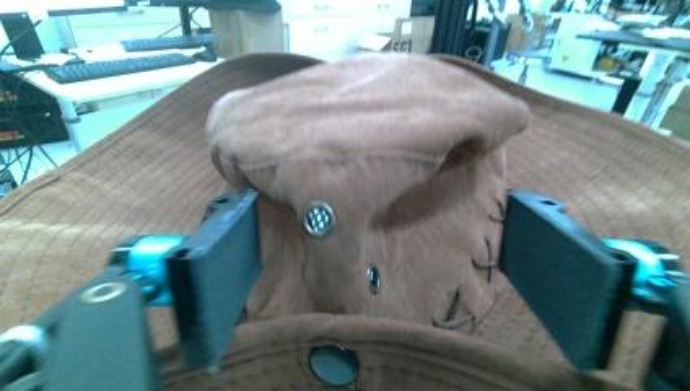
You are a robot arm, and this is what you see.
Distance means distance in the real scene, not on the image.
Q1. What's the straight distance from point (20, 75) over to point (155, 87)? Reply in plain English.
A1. Roughly 0.40 m in a straight line.

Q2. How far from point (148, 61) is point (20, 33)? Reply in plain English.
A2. Roughly 0.40 m.

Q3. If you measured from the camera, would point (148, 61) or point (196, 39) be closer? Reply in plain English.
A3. The nearer one is point (148, 61).

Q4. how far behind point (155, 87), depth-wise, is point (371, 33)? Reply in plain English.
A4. Point (371, 33) is farther by 2.07 m.

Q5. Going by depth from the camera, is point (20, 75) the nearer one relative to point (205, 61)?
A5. yes

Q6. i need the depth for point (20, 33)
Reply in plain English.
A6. Around 1.19 m.

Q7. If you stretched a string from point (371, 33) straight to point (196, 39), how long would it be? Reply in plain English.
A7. Roughly 2.03 m.

